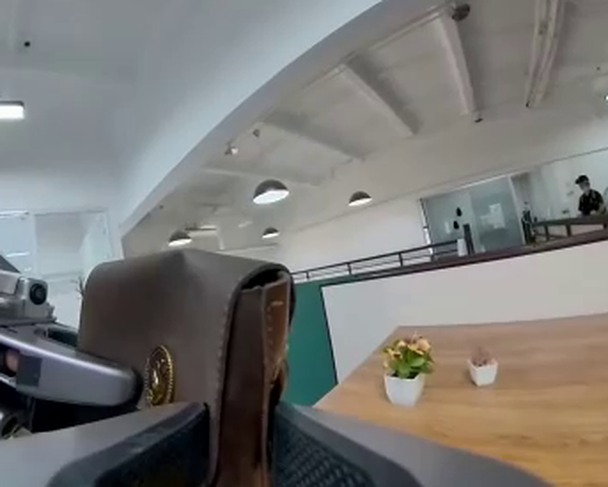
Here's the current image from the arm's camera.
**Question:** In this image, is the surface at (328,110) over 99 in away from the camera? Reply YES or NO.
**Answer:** YES

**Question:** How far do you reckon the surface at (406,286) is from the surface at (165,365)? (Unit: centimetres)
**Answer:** 112.1 cm

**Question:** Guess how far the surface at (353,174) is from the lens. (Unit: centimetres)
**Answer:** 704.6 cm

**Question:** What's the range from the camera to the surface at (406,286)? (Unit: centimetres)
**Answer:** 110.7 cm

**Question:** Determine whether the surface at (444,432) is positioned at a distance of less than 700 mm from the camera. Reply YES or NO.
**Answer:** YES

